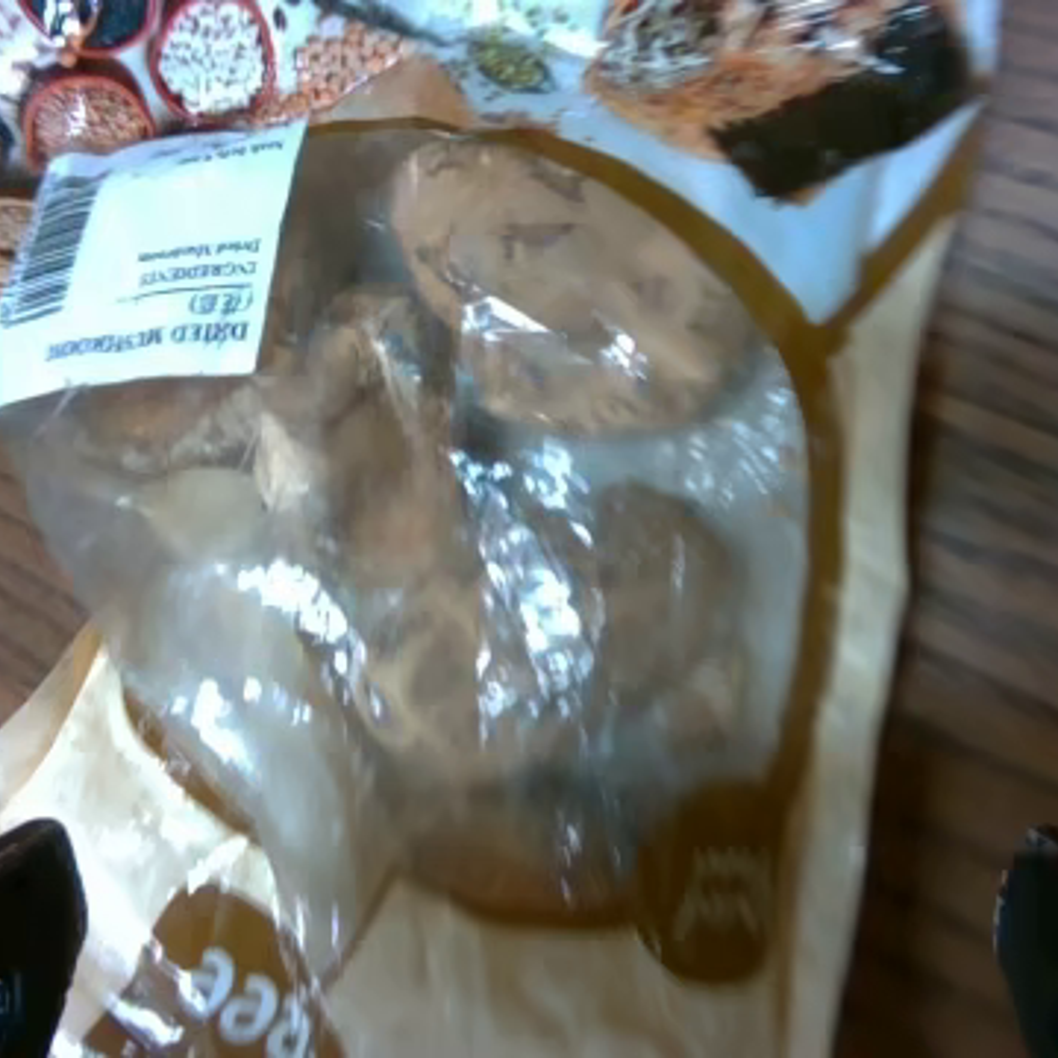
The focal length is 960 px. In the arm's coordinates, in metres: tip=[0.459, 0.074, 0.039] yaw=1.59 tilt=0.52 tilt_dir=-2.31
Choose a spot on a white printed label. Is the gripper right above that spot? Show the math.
White printed label: at (133, 271)
Going straight down, the gripper lands at: (596, 806)
Offset right in the image ≈ -0.059 m
Offset up in the image ≈ 0.064 m
Image right, in the arm's axes = (cos(yaw), sin(yaw)) = (cos(1.59), sin(1.59)) = (-0.019, 1.000)
Image up, in the arm's axes = (-sin(yaw), cos(yaw)) = (-1.000, -0.019)
Move = offset right · image right + offset up · image up = -0.059 · (-0.019, 1.000) + 0.064 · (-1.000, -0.019) = (-0.063, -0.060) m
Target = tip + move = (0.459, 0.074) + (-0.063, -0.060) = (0.396, 0.014) m
Length of the move = √((-0.063)² + (-0.060)²) = 0.087 m
Lined up (within 0.02 m)? 0.087 ≥ 0.02, so no
